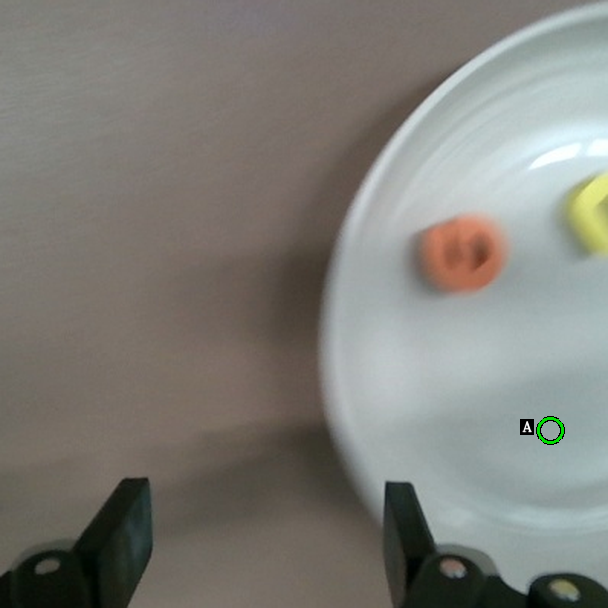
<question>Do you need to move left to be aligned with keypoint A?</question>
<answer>No.</answer>
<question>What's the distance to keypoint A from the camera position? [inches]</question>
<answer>About 8.6 inches.</answer>
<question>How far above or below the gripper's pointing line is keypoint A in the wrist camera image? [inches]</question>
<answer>Up: 0.1 inches.</answer>
